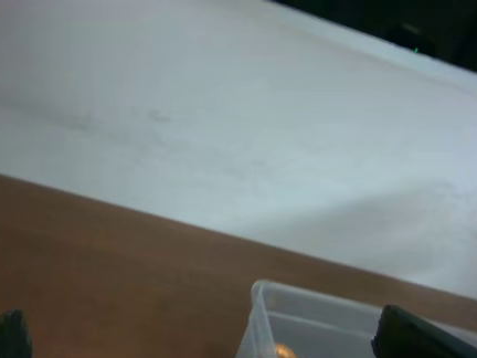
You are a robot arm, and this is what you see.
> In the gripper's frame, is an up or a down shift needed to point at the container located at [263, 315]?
down
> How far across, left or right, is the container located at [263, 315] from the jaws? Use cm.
right: 5.0 cm
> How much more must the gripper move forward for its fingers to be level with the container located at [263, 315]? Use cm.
~16.7 cm
